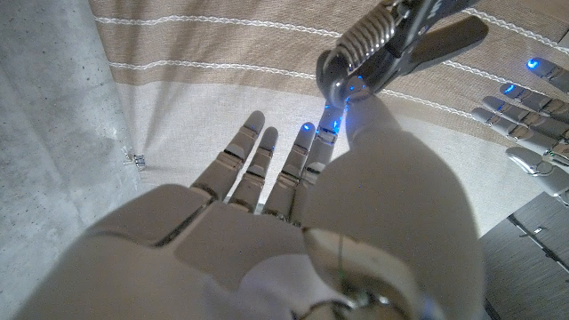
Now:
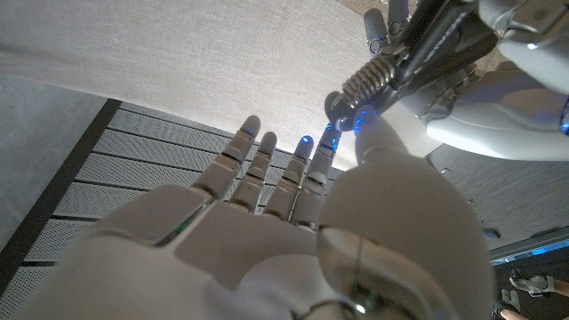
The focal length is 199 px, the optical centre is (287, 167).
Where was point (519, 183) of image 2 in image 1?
out of view
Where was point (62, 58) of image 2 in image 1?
[177, 170]
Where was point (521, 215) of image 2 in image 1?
out of view
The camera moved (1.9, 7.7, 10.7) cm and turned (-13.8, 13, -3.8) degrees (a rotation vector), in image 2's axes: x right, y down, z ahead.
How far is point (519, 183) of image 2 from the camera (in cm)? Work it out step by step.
In image 1: out of view, so can't triangulate
Depth by eye ≈ 144.4 cm
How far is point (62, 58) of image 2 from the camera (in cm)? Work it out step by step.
In image 1: (177, 170)
Lens distortion: small, but non-square pixels can throw off triangulation
Depth by eye ≈ 55.1 cm
